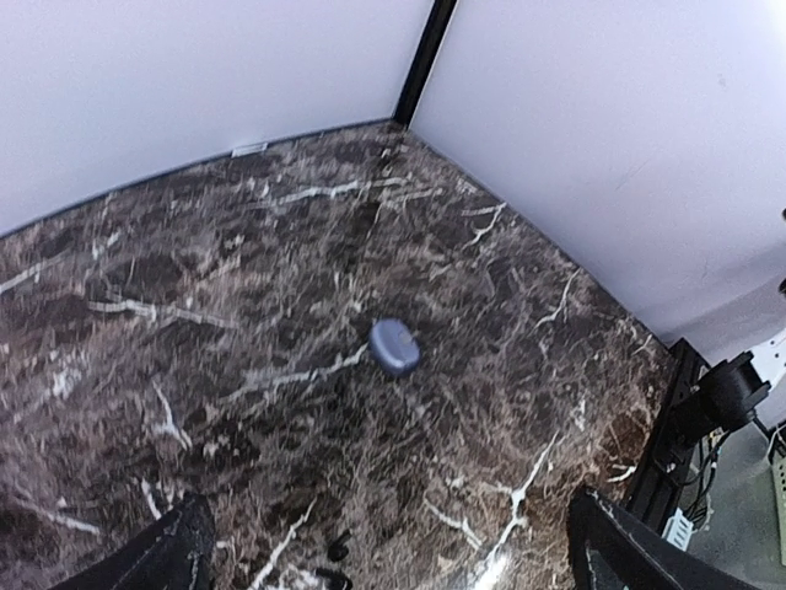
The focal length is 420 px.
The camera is 14.0 in above the work surface.
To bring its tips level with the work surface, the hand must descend 10.1 in.
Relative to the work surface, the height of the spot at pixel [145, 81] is 5.3 in.
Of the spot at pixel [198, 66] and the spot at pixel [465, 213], the spot at pixel [465, 213] is lower.
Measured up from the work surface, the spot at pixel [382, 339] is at 0.9 in.
